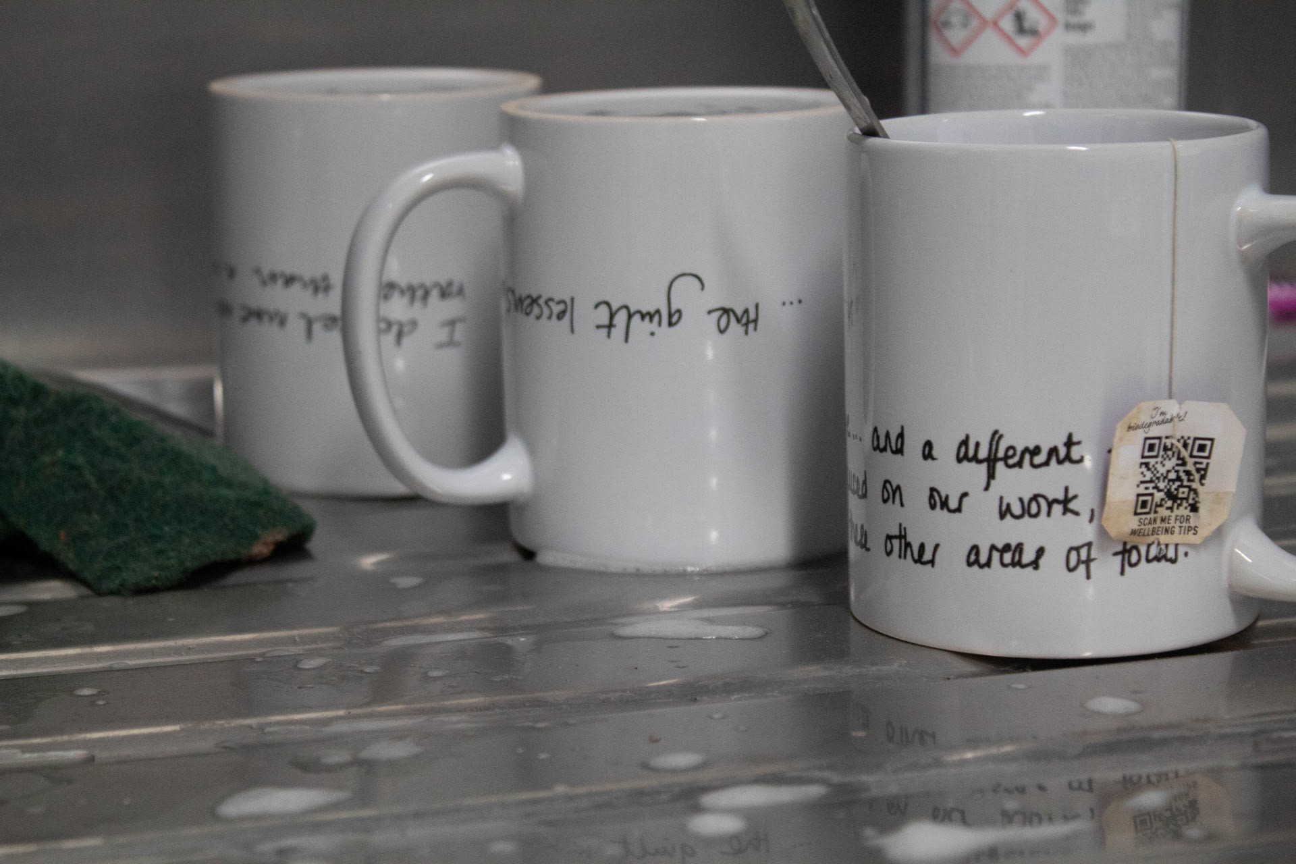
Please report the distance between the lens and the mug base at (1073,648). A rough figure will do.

Around 44 cm.

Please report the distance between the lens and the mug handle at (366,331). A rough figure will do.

Around 50 cm.

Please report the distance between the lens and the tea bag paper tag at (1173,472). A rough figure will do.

Around 44 cm.

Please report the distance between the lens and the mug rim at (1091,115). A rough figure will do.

Around 47 cm.

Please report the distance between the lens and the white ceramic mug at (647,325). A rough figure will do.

Around 49 cm.

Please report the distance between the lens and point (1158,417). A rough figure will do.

Around 43 cm.

